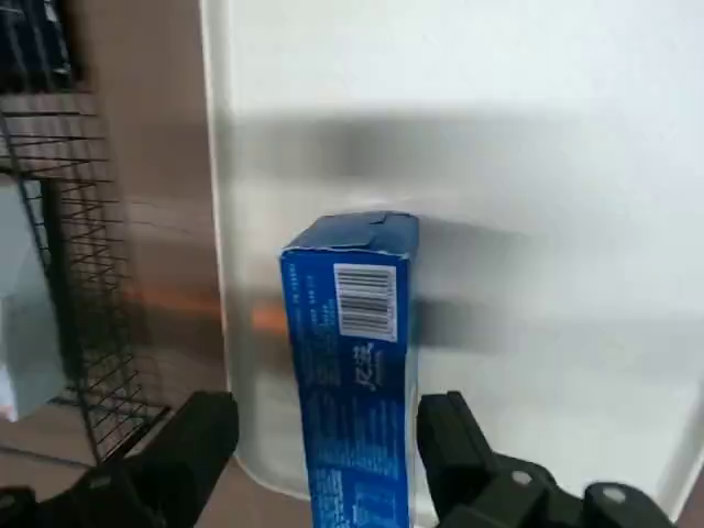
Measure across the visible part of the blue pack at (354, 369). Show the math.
Actual span ≈ 5.2 cm
Opposite edges: (295, 369), (407, 369)
Span in pixels = 407 − 295 = 112 px
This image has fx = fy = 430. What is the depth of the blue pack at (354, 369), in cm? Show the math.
Depth = focal length × actual span / span in pixels = 430 × 5.2 / 112 = 20.0 cm
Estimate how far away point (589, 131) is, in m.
0.182
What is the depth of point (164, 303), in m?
0.278
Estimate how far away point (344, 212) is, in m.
0.224
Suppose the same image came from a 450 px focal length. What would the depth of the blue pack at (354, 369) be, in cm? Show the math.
Depth = focal length × actual span / span in pixels = 450 × 5.2 / 112 = 20.9 cm
